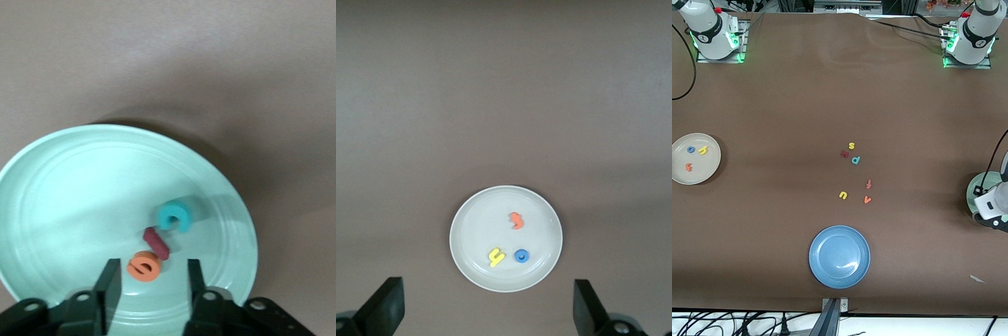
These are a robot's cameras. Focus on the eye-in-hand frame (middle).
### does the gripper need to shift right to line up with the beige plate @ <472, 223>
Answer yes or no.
no

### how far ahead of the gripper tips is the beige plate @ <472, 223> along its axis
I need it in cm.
35.2 cm more.

